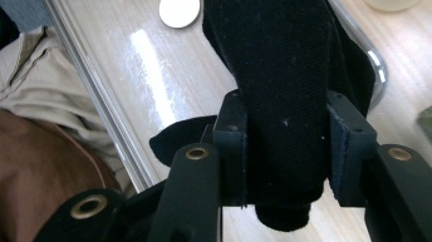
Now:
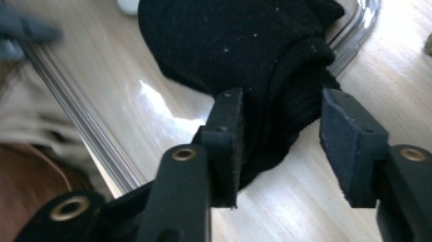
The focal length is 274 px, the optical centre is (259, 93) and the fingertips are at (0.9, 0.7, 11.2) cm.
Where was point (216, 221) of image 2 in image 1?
[227, 223]
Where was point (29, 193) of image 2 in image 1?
[65, 174]
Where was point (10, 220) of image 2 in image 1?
[50, 195]
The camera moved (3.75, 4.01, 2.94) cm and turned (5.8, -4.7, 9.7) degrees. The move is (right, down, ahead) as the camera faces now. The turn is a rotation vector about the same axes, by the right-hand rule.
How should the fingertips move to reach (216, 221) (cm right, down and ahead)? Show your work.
In image 1: (227, 223)
Lens distortion: small
Corrected for the turn = (227, 223) rotated by (-5.8, 4.7, -9.7) degrees = (274, 260)
Shift in x = 274 − 216 = 58 px
Pixels from centre = 274 − 259 = 15 px
Depth = (focal length × move right − pixels from centre × move ahead) / shift = (274 × 3.75 − 15 × 2.94) / 58 = (1027.5 − 44.1) / 58 = 983.4 / 58 = 17.0 cm
Right of the camera = (x − centre x) × depth / focal length = (216 − 259) × 17.0 / 274 = -2.7 cm
Down from the camera = (y − centre y) × depth / focal length = (221 − 93) × 17.0 / 274 = 7.9 cm
From the fingertips = (right, down, depth) − fingertips = (-2.7, 7.9, 17.0) − (0.9, 0.7, 11.2) = (-3.6, 7.2, 5.8) cm
If I closed now, would that point be between the fingertips? no
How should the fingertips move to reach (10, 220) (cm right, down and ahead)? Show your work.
In image 1: (50, 195)
Lens distortion: small
Corrected for the turn = (50, 195) rotated by (-5.8, 4.7, -9.7) degrees = (96, 253)
Shift in x = 96 − 10 = 86 px
Pixels from centre = 96 − 259 = -163 px
Depth = (focal length × move right − pixels from centre × move ahead) / shift = (274 × 3.75 − (-163) × 2.94) / 86 = (1027.5 − (-479.22)) / 86 = 1506.72 / 86 = 17.5 cm
Right of the camera = (x − centre x) × depth / focal length = (10 − 259) × 17.5 / 274 = -15.9 cm
Down from the camera = (y − centre y) × depth / focal length = (220 − 93) × 17.5 / 274 = 8.1 cm
From the fingertips = (right, down, depth) − fingertips = (-15.9, 8.1, 17.5) − (0.9, 0.7, 11.2) = (-16.8, 7.4, 6.3) cm
If I closed now, would that point be between the fingertips? no
